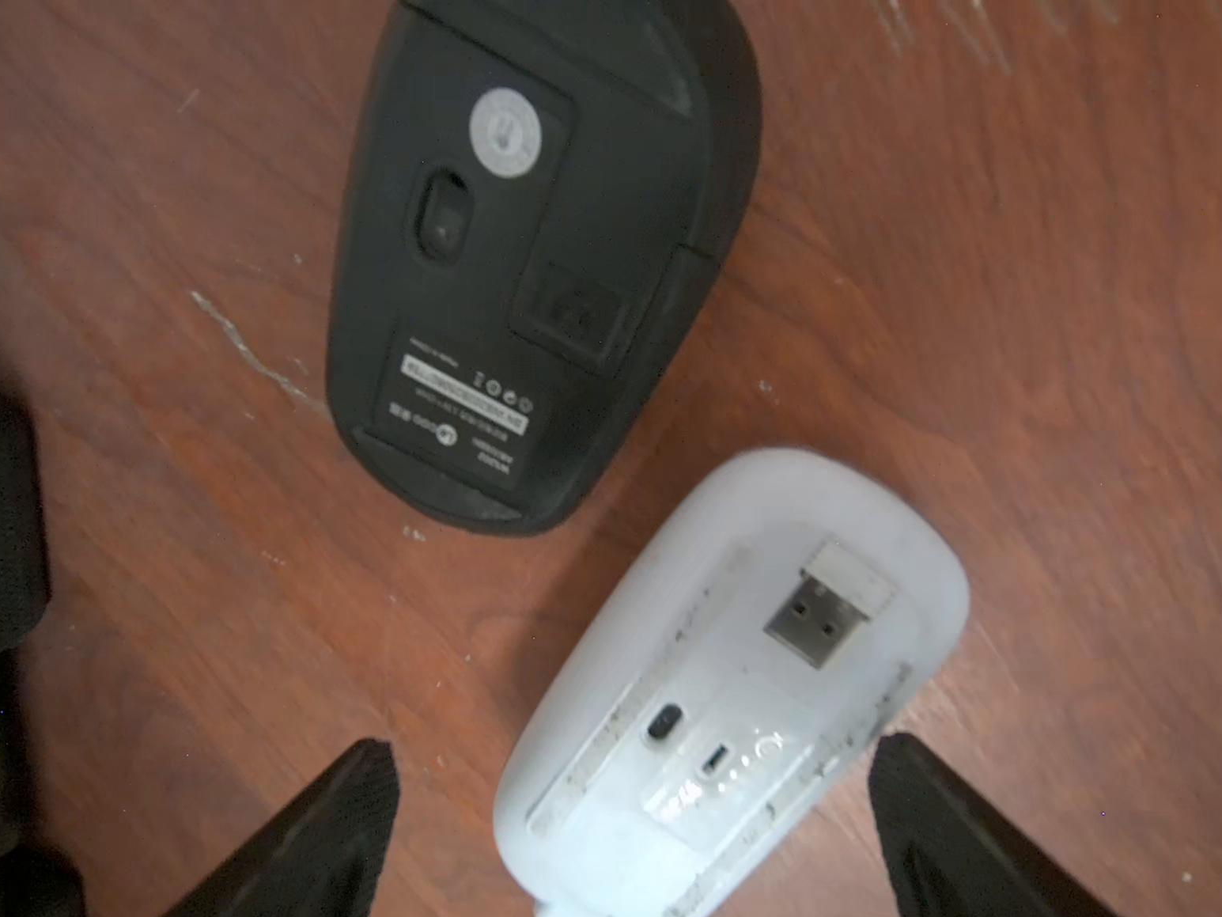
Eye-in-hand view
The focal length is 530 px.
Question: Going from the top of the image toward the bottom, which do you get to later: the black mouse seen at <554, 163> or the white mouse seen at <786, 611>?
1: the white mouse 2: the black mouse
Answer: 1: the white mouse

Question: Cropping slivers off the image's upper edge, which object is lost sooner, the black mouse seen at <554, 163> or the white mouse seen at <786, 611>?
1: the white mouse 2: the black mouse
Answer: 2: the black mouse

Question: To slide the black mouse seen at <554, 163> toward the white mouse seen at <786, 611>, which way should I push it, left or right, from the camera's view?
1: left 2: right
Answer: 2: right

